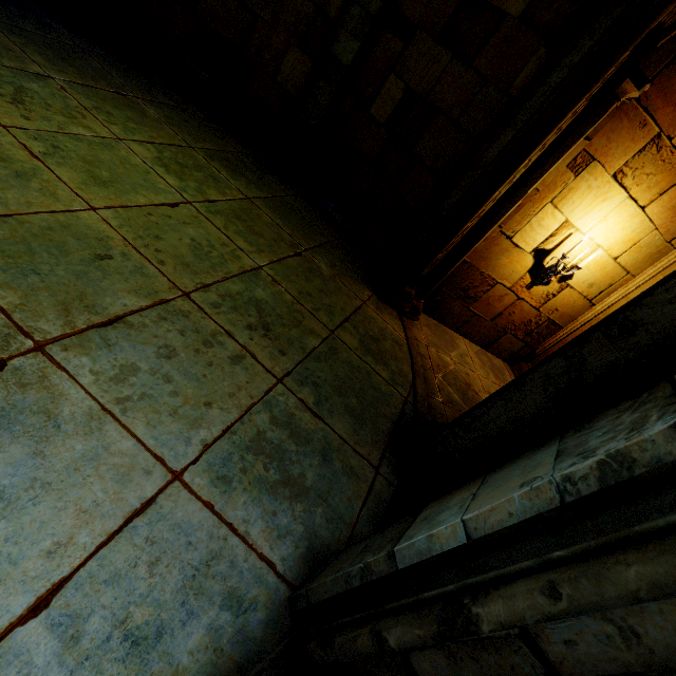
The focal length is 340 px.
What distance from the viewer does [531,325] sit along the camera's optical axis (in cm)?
609

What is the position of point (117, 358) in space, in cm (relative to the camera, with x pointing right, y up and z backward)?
(-145, -14, -222)

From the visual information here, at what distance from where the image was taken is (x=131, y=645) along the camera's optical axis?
1.44 m

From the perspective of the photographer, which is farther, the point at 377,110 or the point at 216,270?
the point at 377,110

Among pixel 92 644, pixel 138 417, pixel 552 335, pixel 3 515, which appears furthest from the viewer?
pixel 552 335

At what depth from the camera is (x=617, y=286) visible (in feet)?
18.2

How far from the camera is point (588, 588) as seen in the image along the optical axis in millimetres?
820

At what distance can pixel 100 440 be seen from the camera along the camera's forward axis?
1.87m

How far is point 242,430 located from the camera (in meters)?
2.39

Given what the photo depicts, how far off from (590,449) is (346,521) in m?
1.85

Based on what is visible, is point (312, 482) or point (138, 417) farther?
point (312, 482)

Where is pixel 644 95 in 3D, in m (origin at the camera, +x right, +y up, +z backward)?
(3.54, 2.79, -3.89)

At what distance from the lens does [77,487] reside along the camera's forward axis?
1.68m

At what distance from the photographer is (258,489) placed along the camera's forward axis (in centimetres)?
218

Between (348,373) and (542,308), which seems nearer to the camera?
(348,373)

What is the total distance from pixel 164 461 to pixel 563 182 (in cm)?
552

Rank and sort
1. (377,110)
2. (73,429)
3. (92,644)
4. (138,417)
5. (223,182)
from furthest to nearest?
(377,110), (223,182), (138,417), (73,429), (92,644)

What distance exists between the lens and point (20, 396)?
1.79 metres

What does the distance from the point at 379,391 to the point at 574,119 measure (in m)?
3.77

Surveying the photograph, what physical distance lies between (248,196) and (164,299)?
273 centimetres

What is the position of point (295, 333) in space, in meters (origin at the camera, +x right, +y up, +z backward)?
(-0.44, 0.05, -3.45)

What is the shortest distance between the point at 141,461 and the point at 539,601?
194cm

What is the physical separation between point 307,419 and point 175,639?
1523 millimetres
